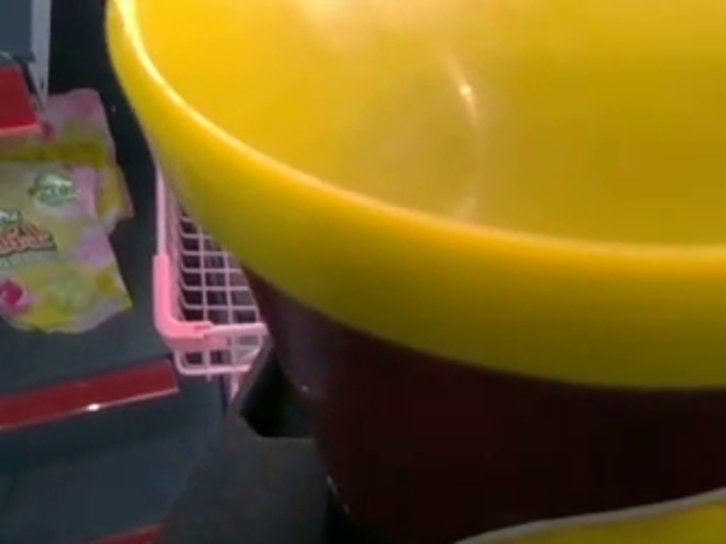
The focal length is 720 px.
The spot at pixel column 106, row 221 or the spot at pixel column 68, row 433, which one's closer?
the spot at pixel column 106, row 221
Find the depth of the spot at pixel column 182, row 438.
1.153 m
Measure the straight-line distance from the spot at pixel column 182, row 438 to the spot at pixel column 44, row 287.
0.473 m
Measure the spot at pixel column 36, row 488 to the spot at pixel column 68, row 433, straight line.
0.086 m
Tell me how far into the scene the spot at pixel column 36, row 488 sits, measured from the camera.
1.122 m
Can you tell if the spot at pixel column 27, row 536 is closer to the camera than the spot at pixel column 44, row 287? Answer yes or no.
no
